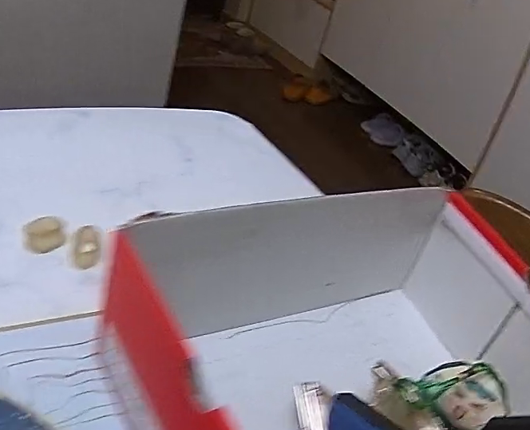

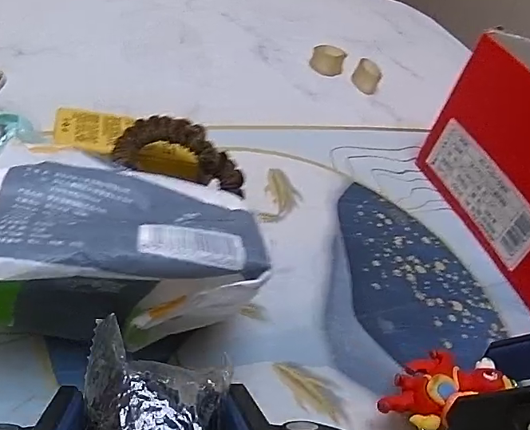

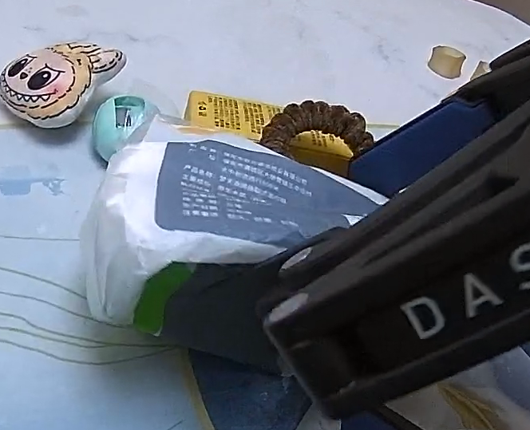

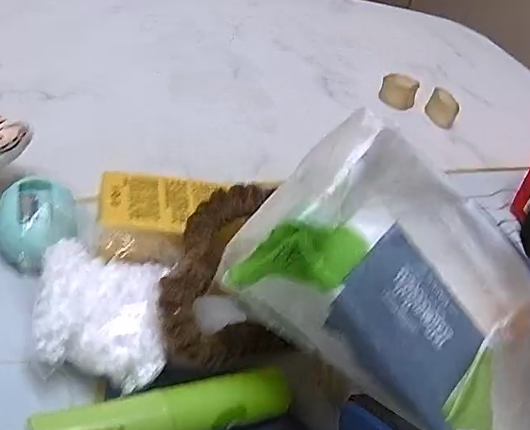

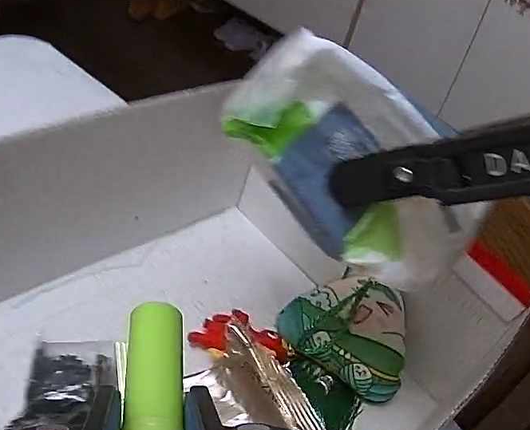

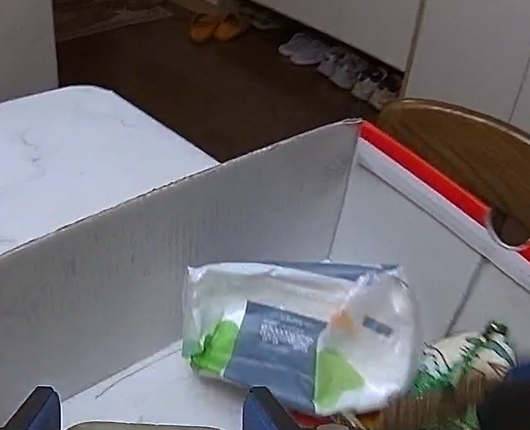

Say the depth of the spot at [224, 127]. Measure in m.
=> 1.99
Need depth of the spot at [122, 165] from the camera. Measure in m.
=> 0.46
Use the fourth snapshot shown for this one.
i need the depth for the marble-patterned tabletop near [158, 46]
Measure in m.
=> 0.39
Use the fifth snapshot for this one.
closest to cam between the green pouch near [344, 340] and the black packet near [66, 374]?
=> black packet
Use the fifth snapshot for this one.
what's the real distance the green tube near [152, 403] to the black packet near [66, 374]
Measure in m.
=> 0.15
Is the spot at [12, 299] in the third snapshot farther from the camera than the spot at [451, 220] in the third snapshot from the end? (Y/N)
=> Y.
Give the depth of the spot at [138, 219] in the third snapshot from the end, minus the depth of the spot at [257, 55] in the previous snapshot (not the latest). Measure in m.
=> -2.18
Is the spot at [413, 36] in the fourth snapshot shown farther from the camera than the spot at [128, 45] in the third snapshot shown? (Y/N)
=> Y.
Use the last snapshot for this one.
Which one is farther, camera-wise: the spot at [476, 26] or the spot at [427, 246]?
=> spot at [476, 26]
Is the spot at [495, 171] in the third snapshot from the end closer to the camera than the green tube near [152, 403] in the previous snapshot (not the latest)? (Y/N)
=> N.
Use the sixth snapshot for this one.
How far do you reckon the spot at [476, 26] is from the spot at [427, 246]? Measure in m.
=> 1.67
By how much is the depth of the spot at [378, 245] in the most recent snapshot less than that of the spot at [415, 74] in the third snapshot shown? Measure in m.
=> 0.06
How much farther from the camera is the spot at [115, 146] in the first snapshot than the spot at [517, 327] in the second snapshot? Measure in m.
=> 0.25
